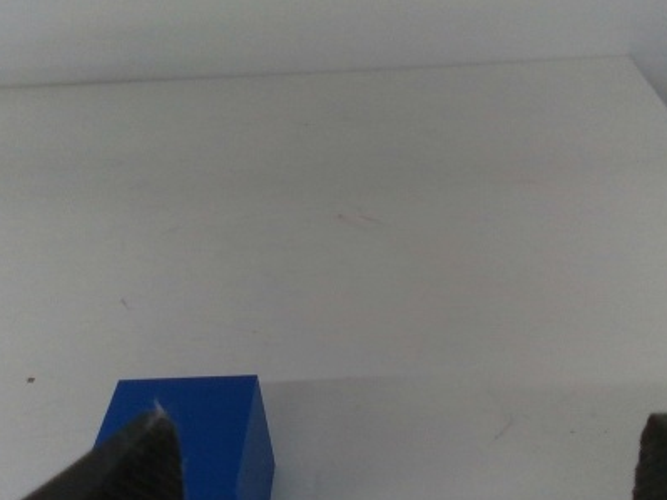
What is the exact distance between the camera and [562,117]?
538mm

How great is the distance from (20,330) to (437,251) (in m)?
0.222

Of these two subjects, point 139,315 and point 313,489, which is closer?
point 313,489

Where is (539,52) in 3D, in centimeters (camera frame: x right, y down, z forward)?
(16.8, -16.1, 61.5)

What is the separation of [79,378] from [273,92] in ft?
1.016

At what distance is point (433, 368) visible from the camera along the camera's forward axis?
0.350 m

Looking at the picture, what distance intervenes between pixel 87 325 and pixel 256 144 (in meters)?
0.195

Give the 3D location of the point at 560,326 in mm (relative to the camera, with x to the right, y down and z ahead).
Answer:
(111, 38, 365)

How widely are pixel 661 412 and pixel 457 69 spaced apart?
0.369m

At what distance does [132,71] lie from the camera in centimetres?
63.3

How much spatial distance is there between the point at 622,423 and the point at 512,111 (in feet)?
0.963

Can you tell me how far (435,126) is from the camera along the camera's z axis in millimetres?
539

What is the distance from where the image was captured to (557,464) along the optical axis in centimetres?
30.2

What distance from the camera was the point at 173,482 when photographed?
0.370 feet

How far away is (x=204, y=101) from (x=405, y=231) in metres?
0.236

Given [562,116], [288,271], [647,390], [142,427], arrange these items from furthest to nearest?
[562,116], [288,271], [647,390], [142,427]

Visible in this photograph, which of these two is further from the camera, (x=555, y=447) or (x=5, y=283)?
(x=5, y=283)

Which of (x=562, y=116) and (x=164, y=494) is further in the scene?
(x=562, y=116)

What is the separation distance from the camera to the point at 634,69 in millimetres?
593

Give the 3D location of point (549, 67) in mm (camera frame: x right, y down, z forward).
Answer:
(174, -147, 606)

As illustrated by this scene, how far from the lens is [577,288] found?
15.23 inches

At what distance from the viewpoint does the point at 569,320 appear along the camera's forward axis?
369mm

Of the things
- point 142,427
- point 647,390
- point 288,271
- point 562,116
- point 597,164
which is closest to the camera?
point 142,427
